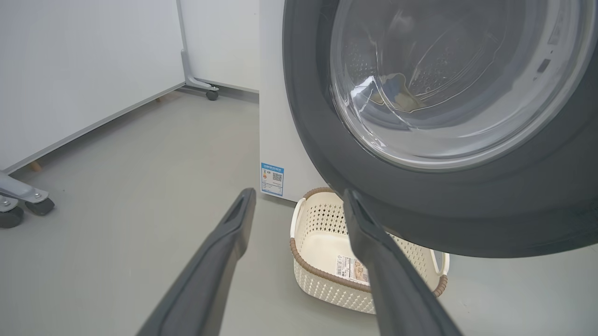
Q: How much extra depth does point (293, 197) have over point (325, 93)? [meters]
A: About 0.222 meters
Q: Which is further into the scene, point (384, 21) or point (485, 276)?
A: Point (485, 276)
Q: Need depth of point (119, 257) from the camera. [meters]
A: About 0.519 meters
